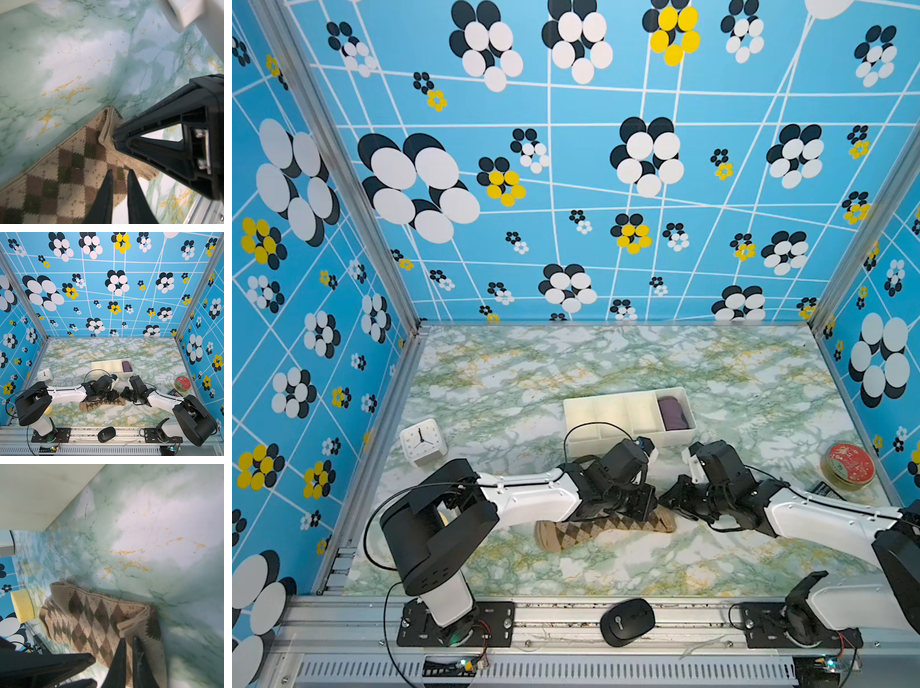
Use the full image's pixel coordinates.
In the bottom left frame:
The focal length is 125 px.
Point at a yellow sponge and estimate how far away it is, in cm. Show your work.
Position in the image: (21, 606)
Edges: (17, 590), (29, 620)
Apparent size = √((29 - 17)² + (620 - 590)²) = 32 px
Physical size ≈ 9.9 cm
Distance from the camera = focal length × physical size / apparent size = 125 × 9.9 / 32 = 38.7 cm
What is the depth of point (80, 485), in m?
0.116
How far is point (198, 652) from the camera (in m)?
0.080
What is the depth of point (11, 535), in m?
0.414
